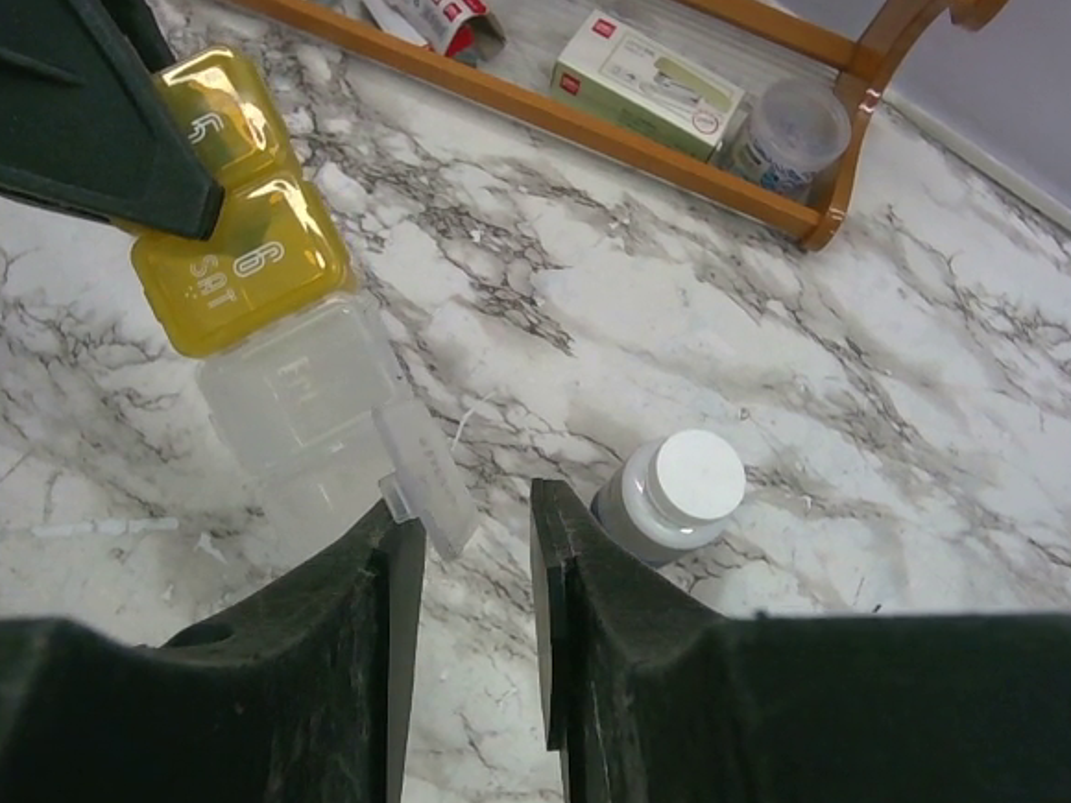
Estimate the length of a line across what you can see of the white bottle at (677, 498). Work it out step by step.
Actual size ~ 4.8 cm
Opposite edges: (633, 454), (715, 536)
Apparent size = sqrt((715 - 633)**2 + (536 - 454)**2) = 116 px
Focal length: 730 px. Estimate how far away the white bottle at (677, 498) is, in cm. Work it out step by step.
Distance = focal length * actual size / apparent size = 730 * 4.8 / 116 = 30.2 cm
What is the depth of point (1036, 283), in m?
0.486
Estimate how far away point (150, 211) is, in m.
0.143
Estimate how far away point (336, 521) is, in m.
0.149
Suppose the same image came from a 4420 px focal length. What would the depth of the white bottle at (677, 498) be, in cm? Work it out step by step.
Distance = focal length * actual size / apparent size = 4420 * 4.8 / 116 = 182.9 cm
